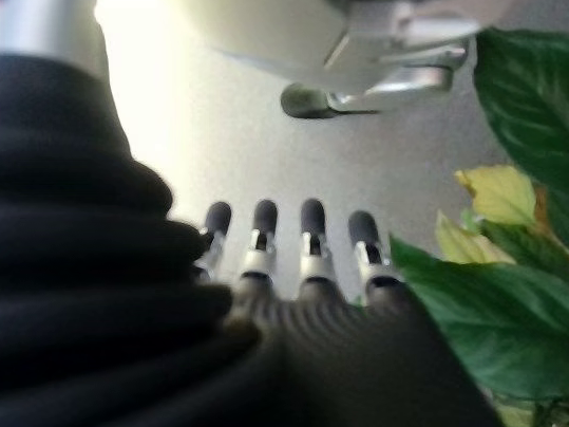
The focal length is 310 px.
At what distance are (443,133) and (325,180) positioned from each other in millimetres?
239

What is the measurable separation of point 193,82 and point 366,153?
1.267ft

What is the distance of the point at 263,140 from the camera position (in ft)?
2.181

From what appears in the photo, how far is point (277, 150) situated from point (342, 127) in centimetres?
14.2

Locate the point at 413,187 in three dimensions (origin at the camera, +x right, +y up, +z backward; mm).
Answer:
(259, 53, -652)

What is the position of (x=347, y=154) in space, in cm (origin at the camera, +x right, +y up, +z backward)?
(13.1, 12.2, -65.5)

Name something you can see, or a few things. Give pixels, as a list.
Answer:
- leafy plant [523, 264]

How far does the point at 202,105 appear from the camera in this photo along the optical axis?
2.122 ft

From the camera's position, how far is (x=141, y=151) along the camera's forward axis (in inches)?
26.79

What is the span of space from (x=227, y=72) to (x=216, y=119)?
9.7cm

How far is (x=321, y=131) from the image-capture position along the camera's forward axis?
2.137 ft

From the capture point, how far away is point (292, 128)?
2.150ft

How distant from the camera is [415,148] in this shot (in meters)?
0.637

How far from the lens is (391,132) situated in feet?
2.089

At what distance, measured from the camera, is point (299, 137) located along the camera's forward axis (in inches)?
25.90
